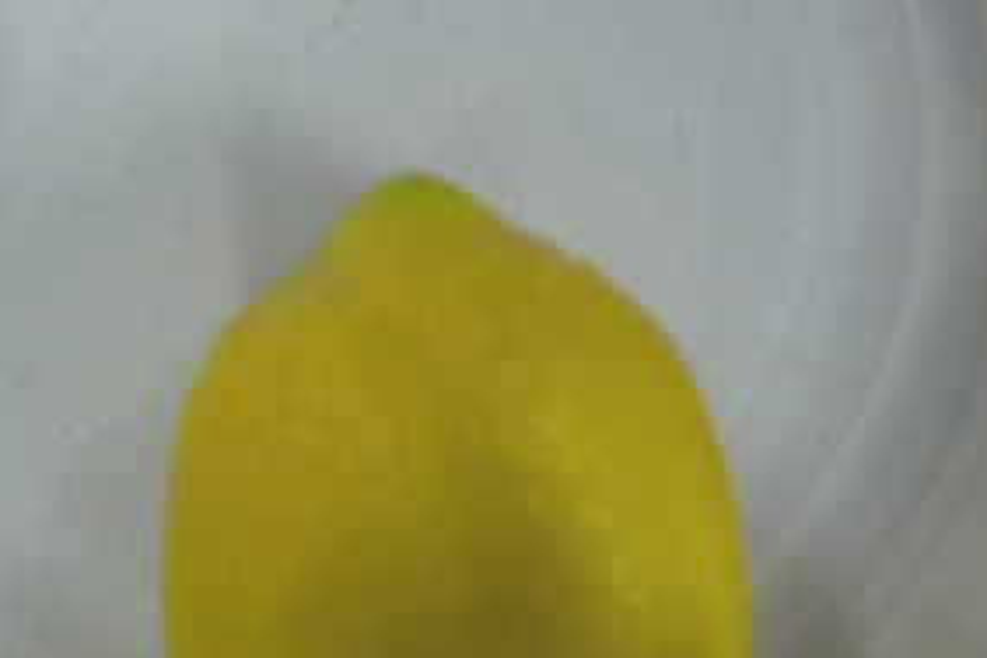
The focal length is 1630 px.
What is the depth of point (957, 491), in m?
0.206
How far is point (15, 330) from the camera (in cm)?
20.2
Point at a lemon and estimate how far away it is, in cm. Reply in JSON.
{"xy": [460, 596], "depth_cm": 15.5}
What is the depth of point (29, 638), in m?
0.205
